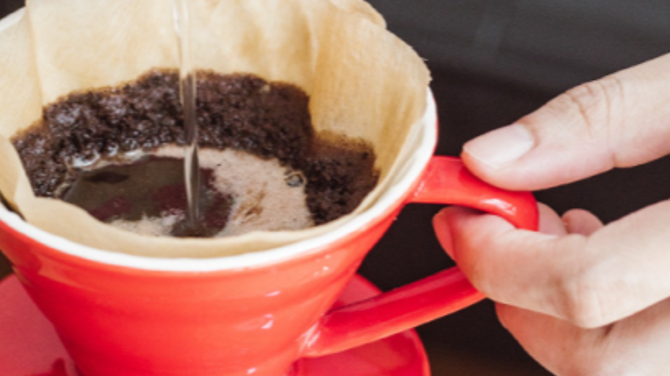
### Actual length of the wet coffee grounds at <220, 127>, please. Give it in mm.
83

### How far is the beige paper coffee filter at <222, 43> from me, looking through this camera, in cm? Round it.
52

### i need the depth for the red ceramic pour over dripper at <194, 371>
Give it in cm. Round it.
48

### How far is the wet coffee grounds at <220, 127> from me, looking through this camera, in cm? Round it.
52

